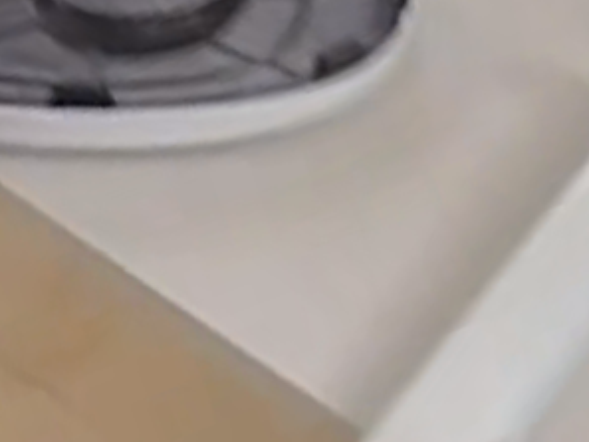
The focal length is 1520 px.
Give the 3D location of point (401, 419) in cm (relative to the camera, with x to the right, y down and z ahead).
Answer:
(4.5, 8.3, 63.7)

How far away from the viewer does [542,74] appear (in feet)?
3.187

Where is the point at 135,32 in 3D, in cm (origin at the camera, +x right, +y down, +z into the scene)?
(-10.3, -12.2, 98.6)

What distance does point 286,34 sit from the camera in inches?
38.48

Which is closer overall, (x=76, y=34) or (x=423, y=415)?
(x=423, y=415)

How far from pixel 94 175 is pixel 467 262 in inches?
8.21

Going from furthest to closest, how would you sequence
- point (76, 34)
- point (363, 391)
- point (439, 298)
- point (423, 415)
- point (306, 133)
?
point (76, 34)
point (306, 133)
point (439, 298)
point (363, 391)
point (423, 415)

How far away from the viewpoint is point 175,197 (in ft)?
2.742

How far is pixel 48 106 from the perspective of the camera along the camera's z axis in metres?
0.853

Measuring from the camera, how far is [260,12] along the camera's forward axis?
1015mm

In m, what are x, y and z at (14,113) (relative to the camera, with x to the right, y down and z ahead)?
(-0.155, -0.059, 0.842)

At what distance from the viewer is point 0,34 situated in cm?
96.9

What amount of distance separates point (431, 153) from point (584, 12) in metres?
0.232

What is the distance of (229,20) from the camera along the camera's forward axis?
101.4 cm

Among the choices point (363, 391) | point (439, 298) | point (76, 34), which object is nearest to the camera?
point (363, 391)

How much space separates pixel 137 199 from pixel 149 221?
0.016 metres

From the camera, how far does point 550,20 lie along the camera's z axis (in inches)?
40.90

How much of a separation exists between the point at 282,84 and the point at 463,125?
0.364ft

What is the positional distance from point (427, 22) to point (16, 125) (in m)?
0.289

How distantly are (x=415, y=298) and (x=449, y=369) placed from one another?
0.496 feet

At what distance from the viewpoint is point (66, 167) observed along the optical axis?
830mm

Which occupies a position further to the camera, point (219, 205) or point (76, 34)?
point (76, 34)

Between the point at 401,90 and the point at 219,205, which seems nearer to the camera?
the point at 219,205
